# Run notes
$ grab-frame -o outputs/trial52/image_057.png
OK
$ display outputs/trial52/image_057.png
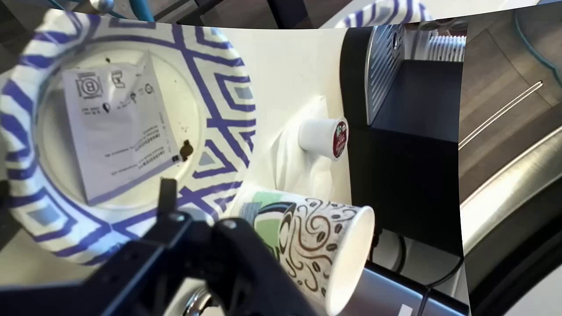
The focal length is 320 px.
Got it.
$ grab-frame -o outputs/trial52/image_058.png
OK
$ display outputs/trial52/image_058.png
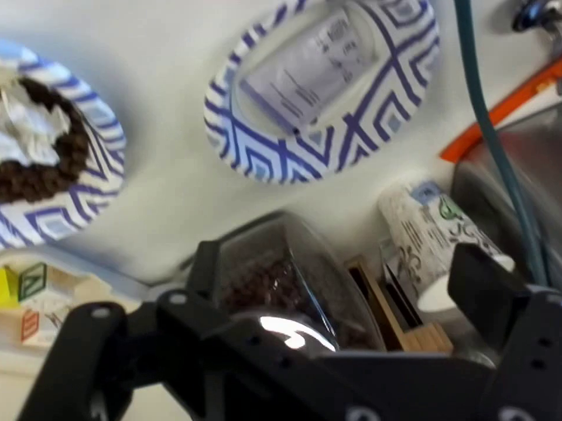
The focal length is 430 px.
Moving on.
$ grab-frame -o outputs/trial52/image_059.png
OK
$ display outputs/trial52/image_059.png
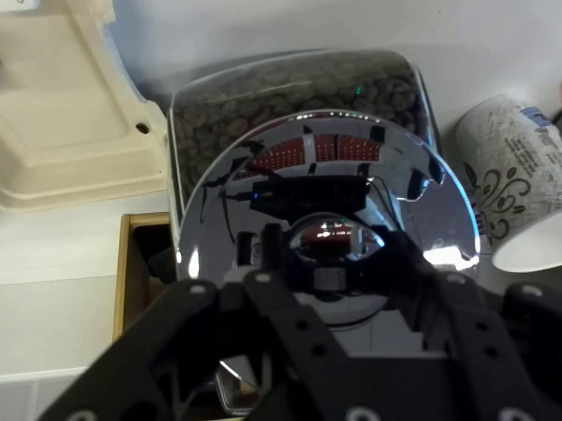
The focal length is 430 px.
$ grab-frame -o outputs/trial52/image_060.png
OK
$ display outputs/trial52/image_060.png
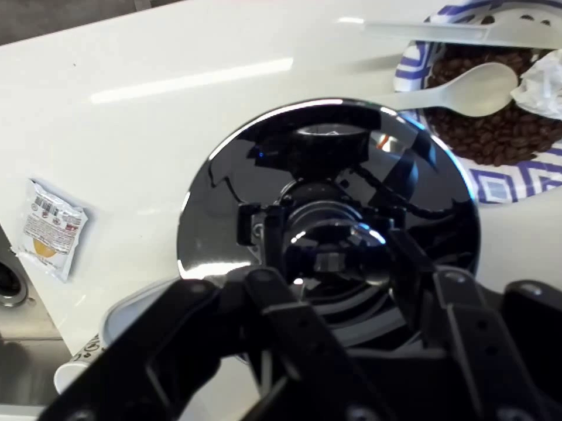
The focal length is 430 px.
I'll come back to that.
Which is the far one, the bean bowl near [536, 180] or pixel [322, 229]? The bean bowl near [536, 180]
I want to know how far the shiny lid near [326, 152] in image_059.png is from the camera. 0.183 meters
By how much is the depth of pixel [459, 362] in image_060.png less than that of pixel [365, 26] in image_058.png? 0.187 meters
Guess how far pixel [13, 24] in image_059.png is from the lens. 0.230 meters
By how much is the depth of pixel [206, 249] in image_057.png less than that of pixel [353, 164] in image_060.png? 0.088 meters
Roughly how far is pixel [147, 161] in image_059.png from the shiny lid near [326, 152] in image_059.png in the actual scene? 0.185 meters
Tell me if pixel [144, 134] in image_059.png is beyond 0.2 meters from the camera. Yes
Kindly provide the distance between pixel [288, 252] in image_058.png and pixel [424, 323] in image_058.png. 0.247 meters
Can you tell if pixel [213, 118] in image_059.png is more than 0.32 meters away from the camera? No
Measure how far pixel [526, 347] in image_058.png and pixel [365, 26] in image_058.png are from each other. 0.233 meters
